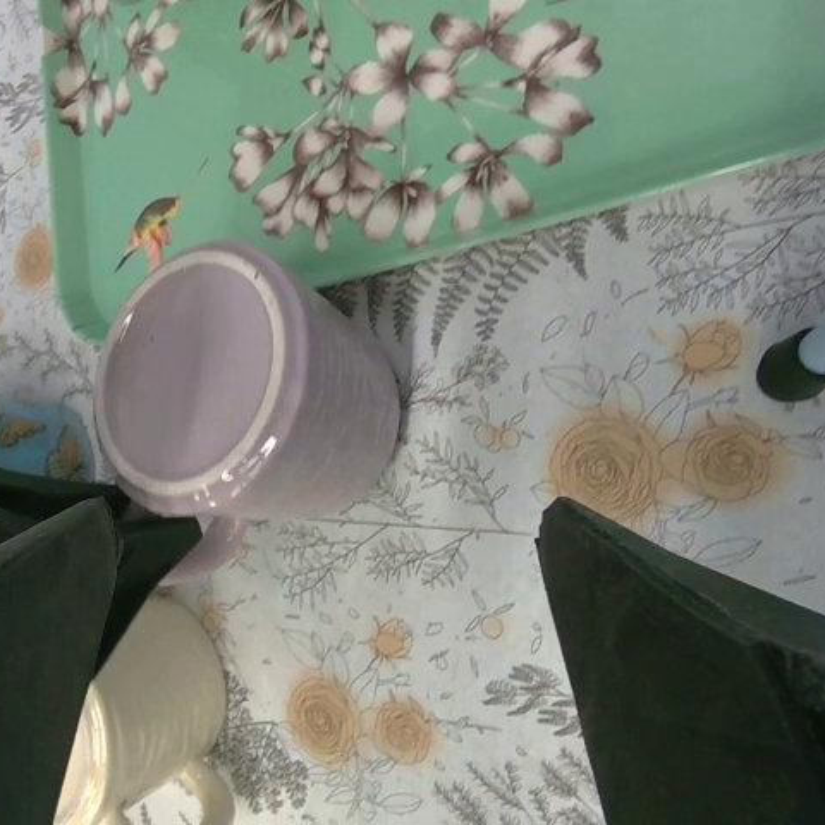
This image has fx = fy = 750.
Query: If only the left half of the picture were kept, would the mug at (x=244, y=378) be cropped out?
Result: no
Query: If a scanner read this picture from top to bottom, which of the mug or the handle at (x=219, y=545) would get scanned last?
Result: the handle
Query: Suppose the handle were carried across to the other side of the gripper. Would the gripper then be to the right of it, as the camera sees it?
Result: no
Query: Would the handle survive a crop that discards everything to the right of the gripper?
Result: yes
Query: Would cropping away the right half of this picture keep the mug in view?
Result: yes
